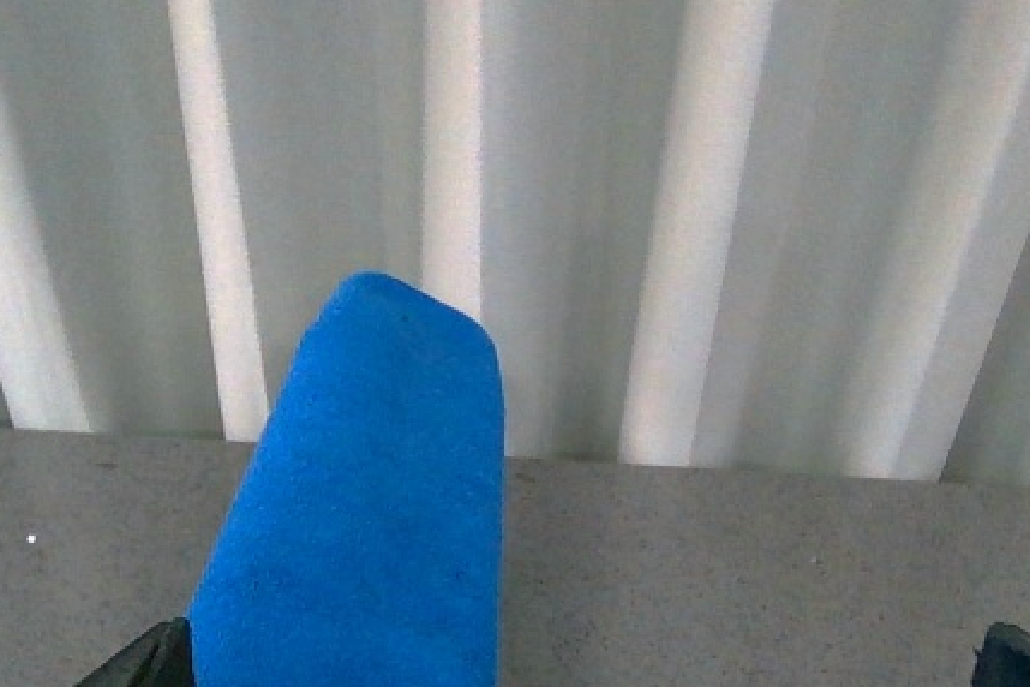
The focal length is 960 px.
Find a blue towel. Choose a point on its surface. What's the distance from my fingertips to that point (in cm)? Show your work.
Where the fingertips would meet: pixel (568, 663), depth: about 10.2 cm
Blue towel: pixel (344, 608), depth: about 32.8 cm
Forward = object depth - fingertip depth = 32.8 - 10.2 = 22.6 cm
Right of the fingertips: about -5.7 cm
Down from the fingertips: about 2.9 cm
Straight-line distance = sqrt(forward^2 + right^2 + down^2) = sqrt(22.6^2 + (-5.7)^2 + 2.9^2) = 23.5 cm
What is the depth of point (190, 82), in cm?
54.8
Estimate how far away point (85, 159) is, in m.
0.611
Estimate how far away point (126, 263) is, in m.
0.662
